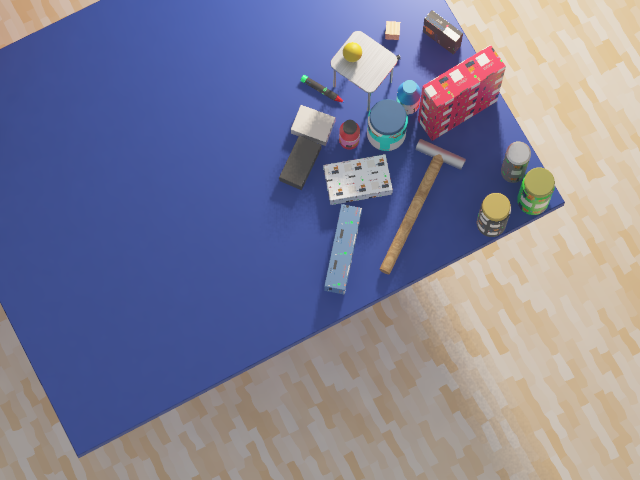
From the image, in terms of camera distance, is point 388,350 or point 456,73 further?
point 388,350

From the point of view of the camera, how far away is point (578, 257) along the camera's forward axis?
4791 mm

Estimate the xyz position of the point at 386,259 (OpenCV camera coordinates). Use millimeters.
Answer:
(143, 42, 4074)

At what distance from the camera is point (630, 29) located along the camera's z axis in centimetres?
495.8

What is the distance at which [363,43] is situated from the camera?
13.396 feet

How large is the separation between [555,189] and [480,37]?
3.019ft

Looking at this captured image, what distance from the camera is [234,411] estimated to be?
184.52 inches

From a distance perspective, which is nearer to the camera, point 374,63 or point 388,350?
point 374,63

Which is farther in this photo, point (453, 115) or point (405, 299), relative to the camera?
point (405, 299)

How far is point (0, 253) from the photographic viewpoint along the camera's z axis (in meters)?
4.10

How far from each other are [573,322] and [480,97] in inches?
34.88

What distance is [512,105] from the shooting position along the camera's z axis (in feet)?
16.08

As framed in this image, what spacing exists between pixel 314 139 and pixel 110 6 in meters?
0.56

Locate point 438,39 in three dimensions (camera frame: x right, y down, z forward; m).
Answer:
(0.264, -0.447, 4.210)

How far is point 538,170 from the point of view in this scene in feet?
13.15

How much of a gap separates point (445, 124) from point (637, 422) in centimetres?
103.6

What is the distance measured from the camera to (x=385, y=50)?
13.381 ft
